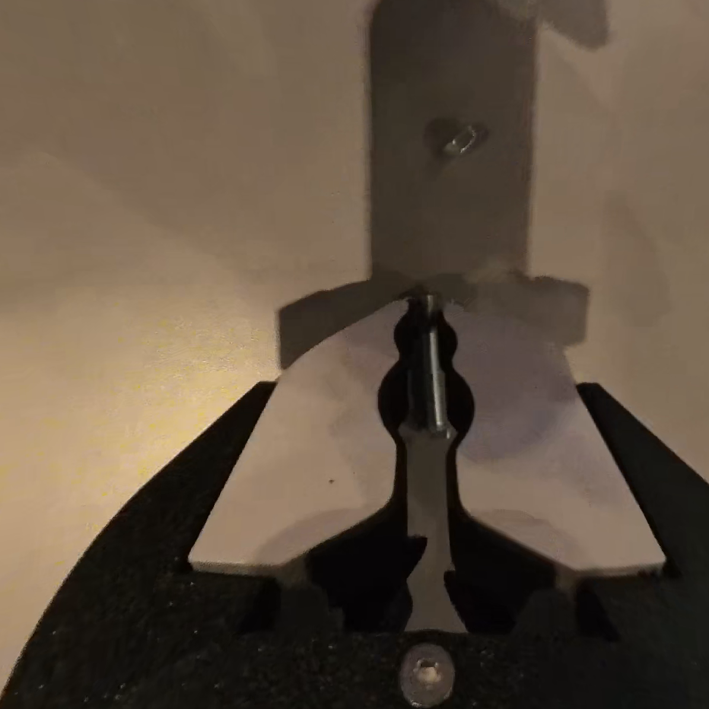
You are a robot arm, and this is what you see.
**I'm trying to figure out if the spot at x=687, y=426 or the spot at x=375, y=326 is closer to the camera. Which?**
the spot at x=375, y=326

**Please tell me the depth of the spot at x=177, y=568 as seen from the camera. A rough figure will do. Write numbers in words.**
three inches

**Measure the spot at x=177, y=568 to the spot at x=687, y=426, straight line. A rough figure will do. Write numbers in words.**
seven inches

**the depth at the spot at x=175, y=546? A rough figure will do. Write numbers in words.**
three inches

**What's the front-to-back distance from the spot at x=210, y=572 to the spot at x=15, y=183, relative to the camera? A rough figure will do. Write numbers in words.**
three inches

**how far apart the spot at x=375, y=326 and the spot at x=699, y=425
A rough figure will do. Write numbers in words.**
five inches

